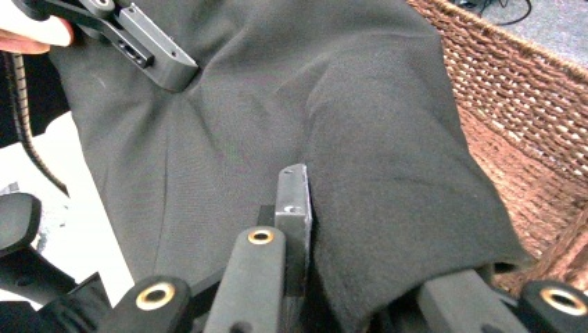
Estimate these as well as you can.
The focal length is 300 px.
I need the actual distance from pixel (585, 171) to pixel (67, 260), not the on-screen one. -> Looks like 1393mm.
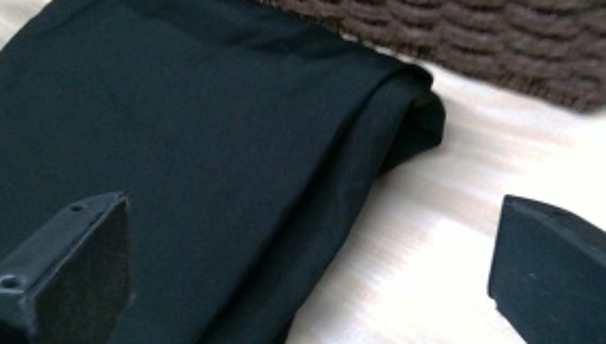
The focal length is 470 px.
I need the actual distance from pixel (60, 161) to pixel (295, 82), not the on-screen one. -> Looks like 124mm.
